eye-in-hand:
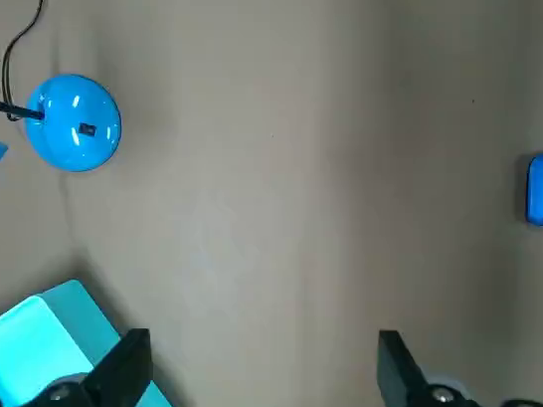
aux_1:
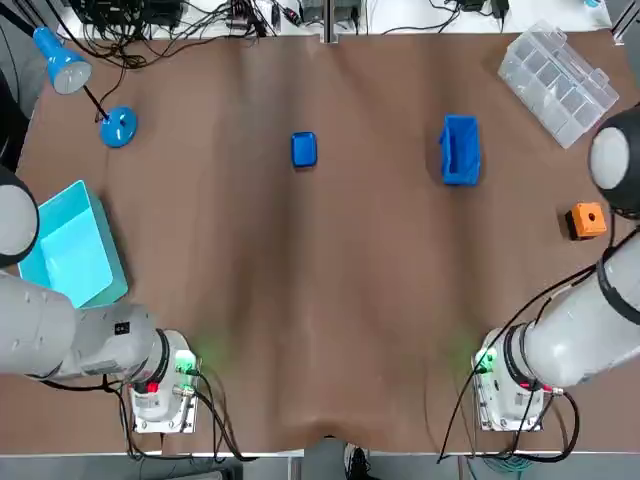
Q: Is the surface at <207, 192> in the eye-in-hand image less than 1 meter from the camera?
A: Yes.
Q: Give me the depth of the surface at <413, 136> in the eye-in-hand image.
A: 0.573 meters.
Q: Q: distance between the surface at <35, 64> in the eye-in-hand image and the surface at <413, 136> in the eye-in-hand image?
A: 0.575 meters.
